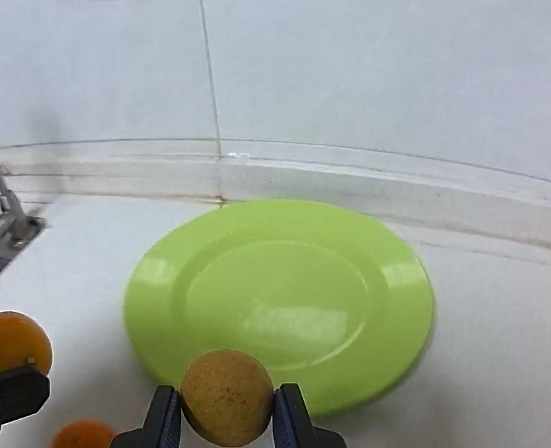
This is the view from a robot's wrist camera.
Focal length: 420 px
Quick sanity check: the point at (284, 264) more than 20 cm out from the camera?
Yes.
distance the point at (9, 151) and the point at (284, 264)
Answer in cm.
About 39.3 cm.
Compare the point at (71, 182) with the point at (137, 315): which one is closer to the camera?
The point at (137, 315).
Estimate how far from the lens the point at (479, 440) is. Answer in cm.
About 20.5 cm.
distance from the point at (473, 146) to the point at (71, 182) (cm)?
About 43.0 cm.
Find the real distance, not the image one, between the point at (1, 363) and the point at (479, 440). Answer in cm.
About 24.8 cm.
